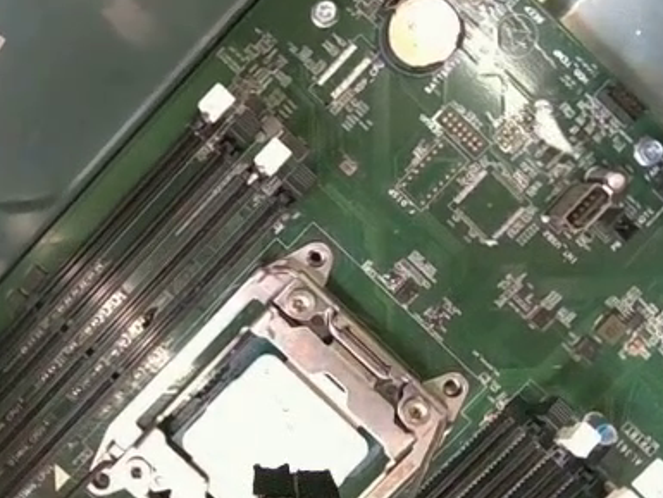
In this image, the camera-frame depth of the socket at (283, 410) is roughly 0.199 meters.
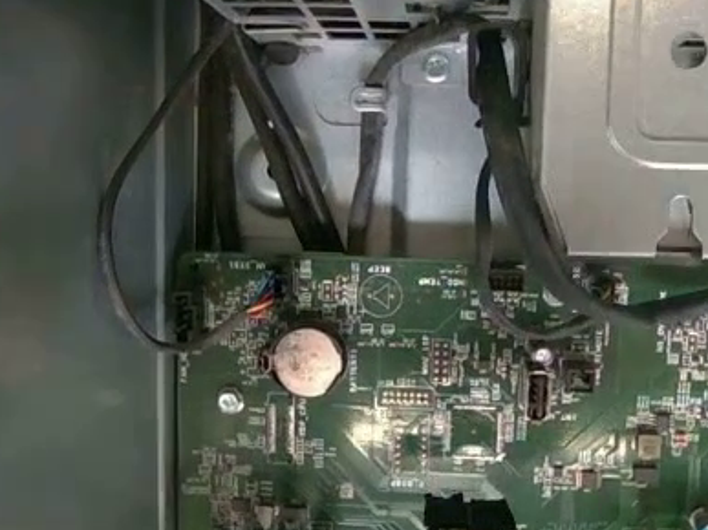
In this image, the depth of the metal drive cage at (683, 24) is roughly 0.118 meters.
